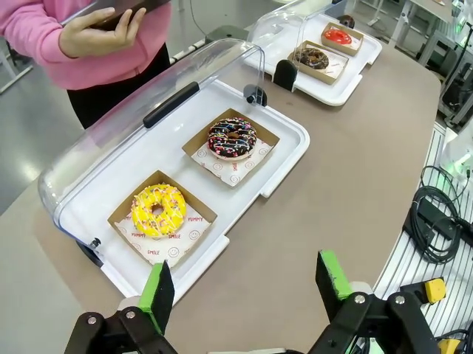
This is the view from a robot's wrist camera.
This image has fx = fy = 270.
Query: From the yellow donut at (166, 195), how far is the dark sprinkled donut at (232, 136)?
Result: The distance is about 7 inches.
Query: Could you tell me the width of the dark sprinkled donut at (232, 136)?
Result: It measures about 4 inches.
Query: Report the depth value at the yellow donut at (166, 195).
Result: That's 17 inches.
